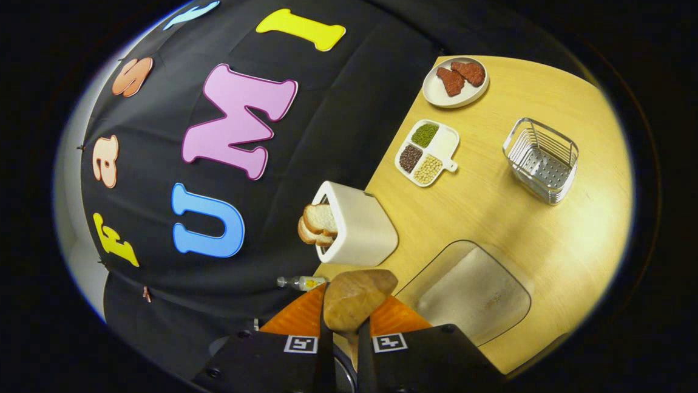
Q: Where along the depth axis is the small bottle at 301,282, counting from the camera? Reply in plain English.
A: The camera sees the small bottle at 301,282 at a depth of 58.6 centimetres.
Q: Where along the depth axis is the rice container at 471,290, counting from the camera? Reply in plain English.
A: The camera sees the rice container at 471,290 at a depth of 24.4 centimetres.
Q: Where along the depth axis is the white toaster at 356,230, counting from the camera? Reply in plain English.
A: The camera sees the white toaster at 356,230 at a depth of 37.4 centimetres.
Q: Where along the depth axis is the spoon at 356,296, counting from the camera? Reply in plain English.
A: The camera sees the spoon at 356,296 at a depth of 8.8 centimetres.
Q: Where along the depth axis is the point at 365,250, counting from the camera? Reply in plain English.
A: The camera sees the point at 365,250 at a depth of 40.4 centimetres.
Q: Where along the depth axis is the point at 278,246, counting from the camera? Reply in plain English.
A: The camera sees the point at 278,246 at a depth of 70.5 centimetres.
